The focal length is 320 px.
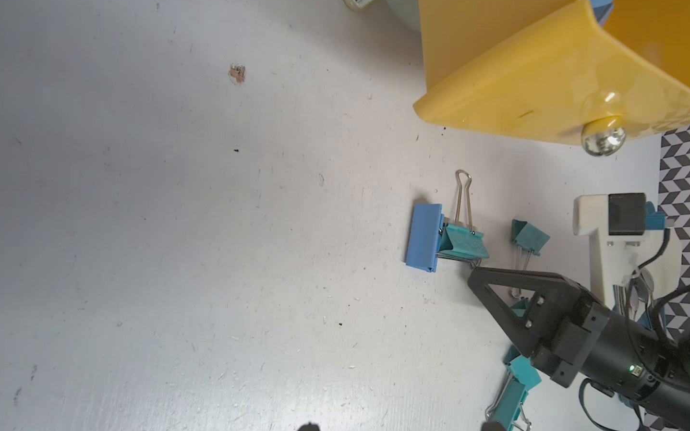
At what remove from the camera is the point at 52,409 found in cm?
16.5

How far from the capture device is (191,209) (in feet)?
0.661

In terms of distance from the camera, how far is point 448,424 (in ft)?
0.927

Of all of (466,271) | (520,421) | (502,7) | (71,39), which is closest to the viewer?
(502,7)

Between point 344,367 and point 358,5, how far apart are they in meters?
0.259

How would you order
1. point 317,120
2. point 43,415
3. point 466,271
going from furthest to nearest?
point 466,271
point 317,120
point 43,415

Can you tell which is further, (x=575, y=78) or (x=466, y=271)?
(x=466, y=271)

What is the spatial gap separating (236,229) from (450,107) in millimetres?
143

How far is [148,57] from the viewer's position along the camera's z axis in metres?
0.200

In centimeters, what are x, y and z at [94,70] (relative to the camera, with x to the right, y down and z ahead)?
(-12.4, -6.7, 18.9)

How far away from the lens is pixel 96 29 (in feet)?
0.626

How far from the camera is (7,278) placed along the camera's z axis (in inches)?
6.48

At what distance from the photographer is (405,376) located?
0.867ft

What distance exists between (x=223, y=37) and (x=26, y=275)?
157mm

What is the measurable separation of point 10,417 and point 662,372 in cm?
39.5

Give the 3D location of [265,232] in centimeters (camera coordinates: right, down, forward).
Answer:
(-5.0, 1.2, 22.0)

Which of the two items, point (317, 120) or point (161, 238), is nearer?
point (161, 238)

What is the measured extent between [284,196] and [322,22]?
0.126 m

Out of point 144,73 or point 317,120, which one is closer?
point 144,73

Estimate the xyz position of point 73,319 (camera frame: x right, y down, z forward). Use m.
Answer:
(-0.131, 0.049, 0.172)

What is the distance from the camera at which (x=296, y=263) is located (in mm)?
228

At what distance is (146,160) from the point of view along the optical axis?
0.194m

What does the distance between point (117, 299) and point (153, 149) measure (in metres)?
0.077
